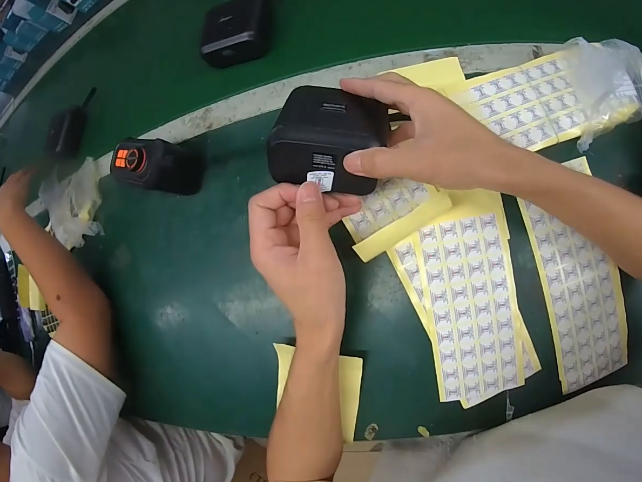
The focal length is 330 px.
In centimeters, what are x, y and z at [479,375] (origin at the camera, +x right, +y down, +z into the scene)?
(16.1, 13.8, 29.3)

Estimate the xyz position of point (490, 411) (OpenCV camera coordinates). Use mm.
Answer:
(179, 185, 289)

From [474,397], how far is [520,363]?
0.060 meters

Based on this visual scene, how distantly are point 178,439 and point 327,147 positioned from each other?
0.589m

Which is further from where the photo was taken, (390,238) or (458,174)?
(390,238)

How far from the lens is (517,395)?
0.281 metres

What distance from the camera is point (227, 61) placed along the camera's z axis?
1.236 ft

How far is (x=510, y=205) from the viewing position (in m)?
0.293

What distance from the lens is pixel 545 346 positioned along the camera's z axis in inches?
10.84

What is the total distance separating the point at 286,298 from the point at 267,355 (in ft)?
0.524

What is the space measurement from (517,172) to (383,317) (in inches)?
7.89

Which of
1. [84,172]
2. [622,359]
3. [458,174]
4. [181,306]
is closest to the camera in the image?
[458,174]

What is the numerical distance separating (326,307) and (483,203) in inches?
7.43

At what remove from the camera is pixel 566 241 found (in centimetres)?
27.0

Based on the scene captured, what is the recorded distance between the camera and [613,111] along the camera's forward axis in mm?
233

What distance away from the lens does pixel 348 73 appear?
0.342 meters

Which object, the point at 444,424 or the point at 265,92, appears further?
the point at 265,92

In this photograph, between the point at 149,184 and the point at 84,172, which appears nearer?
the point at 149,184

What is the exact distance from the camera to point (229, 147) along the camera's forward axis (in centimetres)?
38.9

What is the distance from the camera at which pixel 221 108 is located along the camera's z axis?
15.43 inches

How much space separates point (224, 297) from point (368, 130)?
25.9 cm

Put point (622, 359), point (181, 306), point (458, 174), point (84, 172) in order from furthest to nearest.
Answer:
point (84, 172) > point (181, 306) > point (622, 359) > point (458, 174)

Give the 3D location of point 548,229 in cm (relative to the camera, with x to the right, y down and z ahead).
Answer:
(22.8, -1.4, 27.8)
